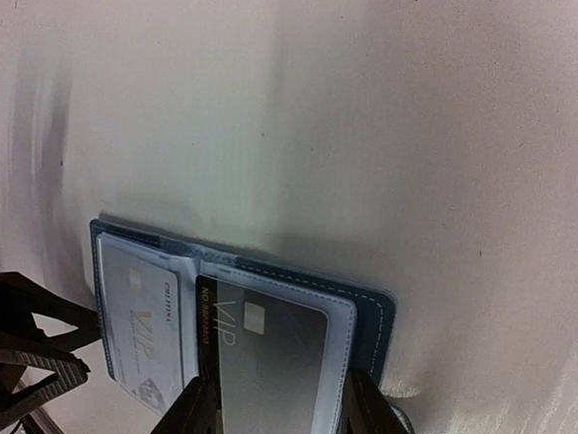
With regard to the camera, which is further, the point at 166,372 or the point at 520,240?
the point at 166,372

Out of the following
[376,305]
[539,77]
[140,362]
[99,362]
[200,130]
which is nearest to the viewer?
[539,77]

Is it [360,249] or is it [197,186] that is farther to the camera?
[197,186]

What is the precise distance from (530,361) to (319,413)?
72 mm

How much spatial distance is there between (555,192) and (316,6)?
92mm

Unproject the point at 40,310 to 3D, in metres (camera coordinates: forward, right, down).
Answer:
(0.164, -0.152, 0.058)

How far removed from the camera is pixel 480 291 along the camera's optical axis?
0.281ft

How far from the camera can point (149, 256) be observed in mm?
131

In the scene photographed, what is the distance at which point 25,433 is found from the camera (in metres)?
0.322

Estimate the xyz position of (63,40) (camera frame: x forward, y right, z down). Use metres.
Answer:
(0.177, -0.155, -0.124)

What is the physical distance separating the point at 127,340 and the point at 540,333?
6.84 inches

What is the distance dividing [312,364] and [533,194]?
0.084 m

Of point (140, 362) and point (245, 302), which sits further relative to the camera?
point (140, 362)

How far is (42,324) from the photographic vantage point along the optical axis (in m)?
0.248

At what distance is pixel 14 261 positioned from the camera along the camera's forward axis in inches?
10.79

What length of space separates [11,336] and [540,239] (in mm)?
219

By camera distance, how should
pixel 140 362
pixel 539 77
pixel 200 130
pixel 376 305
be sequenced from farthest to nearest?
pixel 140 362 > pixel 200 130 > pixel 376 305 > pixel 539 77

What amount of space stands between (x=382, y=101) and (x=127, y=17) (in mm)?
139

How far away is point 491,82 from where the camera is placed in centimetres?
7.7

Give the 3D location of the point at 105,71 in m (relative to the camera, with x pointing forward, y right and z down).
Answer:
(0.153, -0.099, -0.079)

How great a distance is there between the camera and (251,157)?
116 millimetres

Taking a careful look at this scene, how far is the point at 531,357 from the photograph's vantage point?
79 mm

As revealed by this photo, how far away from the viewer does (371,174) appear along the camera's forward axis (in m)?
0.097
